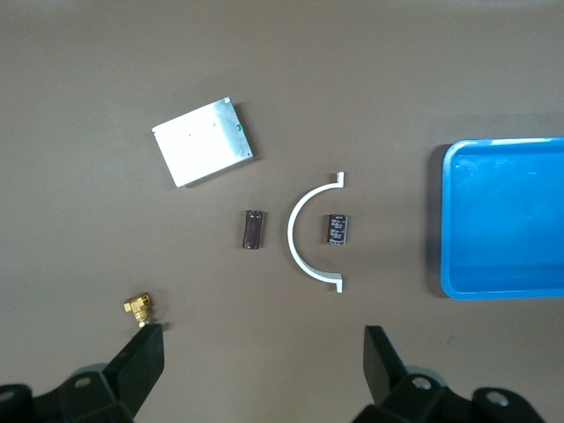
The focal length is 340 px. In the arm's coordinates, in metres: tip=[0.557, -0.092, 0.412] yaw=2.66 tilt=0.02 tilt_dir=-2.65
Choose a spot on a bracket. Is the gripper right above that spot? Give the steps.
Bracket: at (292, 233)
Spot straight below the gripper: (276, 233)
Error right in the picture ≈ 0.026 m
Error up in the picture ≈ 0.001 m
Picture right, in the arm's axes = (cos(yaw), sin(yaw)) = (cos(2.66), sin(2.66)) = (-0.886, 0.463)
Picture up, in the arm's axes = (-sin(yaw), cos(yaw)) = (-0.463, -0.886)
Move = error right * picture right + error up * picture up = 0.026 * (-0.886, 0.463) + 0.001 * (-0.463, -0.886) = (-0.023, 0.011) m
Target = tip + move = (0.557, -0.092) + (-0.023, 0.011) = (0.534, -0.081) m
Distance to move = sqrt((-0.023)^2 + 0.011^2) = 0.025 m
Lined up (within 0.02 m)? 0.025 >= 0.02, so no
